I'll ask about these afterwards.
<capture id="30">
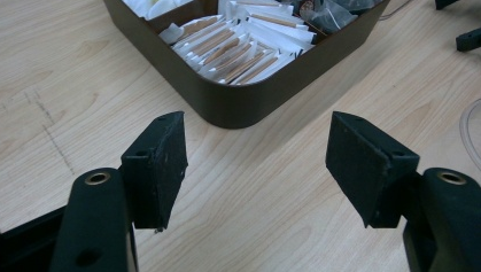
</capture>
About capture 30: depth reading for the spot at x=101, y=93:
24.9 cm
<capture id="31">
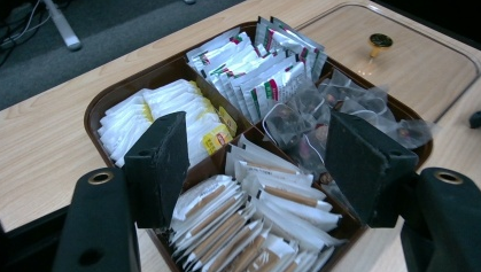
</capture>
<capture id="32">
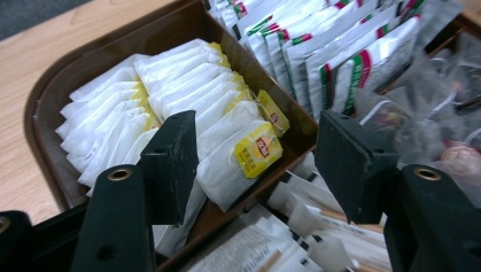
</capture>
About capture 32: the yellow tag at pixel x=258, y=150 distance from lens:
15.9 cm
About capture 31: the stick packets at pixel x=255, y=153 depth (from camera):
22.3 cm
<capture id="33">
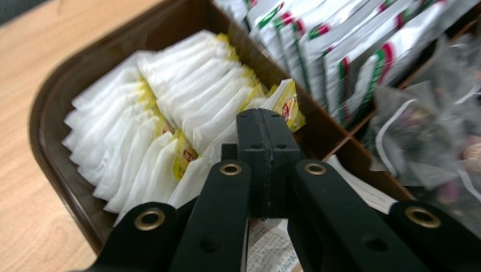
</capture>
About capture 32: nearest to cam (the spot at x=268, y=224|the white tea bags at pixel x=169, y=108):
The spot at x=268, y=224
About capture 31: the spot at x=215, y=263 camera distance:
17.4 cm
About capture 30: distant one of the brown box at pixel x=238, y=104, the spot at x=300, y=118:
The spot at x=300, y=118
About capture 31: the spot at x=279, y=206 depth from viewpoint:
19.7 cm
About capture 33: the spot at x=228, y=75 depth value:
15.9 cm
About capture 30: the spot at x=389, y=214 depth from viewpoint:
7.7 cm
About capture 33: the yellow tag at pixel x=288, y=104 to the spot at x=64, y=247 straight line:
17.0 cm
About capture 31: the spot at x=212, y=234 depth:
18.5 cm
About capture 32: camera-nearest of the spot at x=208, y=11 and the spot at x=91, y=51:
The spot at x=91, y=51
